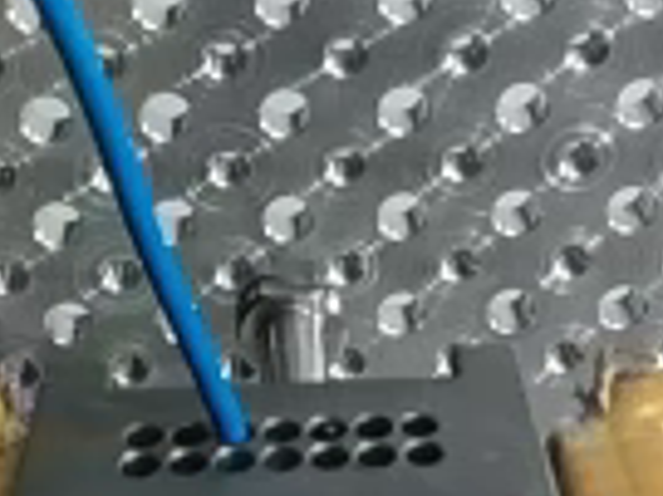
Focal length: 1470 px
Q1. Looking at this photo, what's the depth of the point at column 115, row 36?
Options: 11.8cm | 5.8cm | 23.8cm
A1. 23.8cm

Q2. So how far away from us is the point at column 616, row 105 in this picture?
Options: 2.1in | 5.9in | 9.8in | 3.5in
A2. 9.8in

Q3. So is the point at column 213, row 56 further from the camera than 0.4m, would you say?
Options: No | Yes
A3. No

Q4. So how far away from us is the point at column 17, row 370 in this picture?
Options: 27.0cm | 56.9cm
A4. 27.0cm

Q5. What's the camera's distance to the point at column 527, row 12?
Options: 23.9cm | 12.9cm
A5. 23.9cm

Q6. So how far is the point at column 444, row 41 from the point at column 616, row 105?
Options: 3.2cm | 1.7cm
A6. 3.2cm

